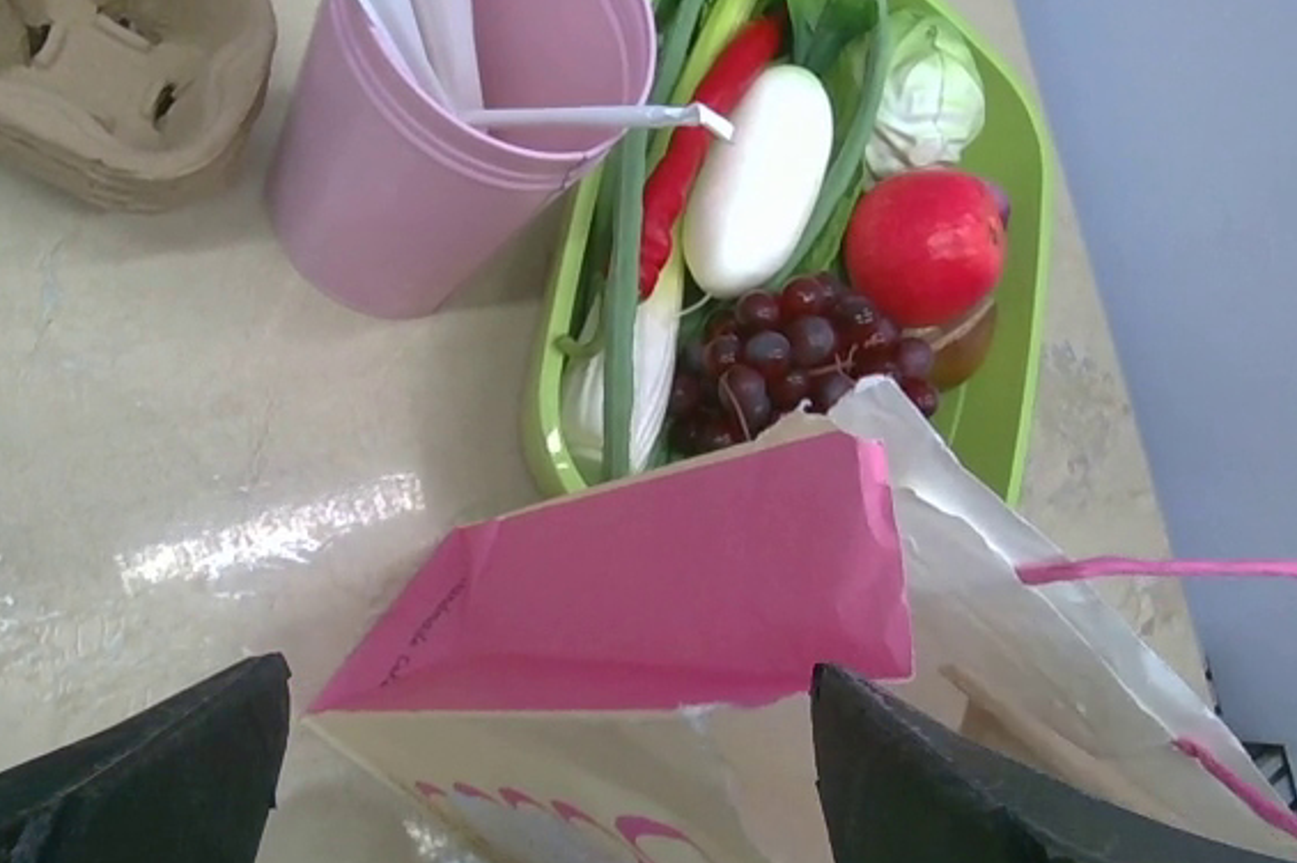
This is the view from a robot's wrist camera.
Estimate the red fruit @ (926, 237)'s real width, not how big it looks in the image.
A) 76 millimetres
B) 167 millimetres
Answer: A
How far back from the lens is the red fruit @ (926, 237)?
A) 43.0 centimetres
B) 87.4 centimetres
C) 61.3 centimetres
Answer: A
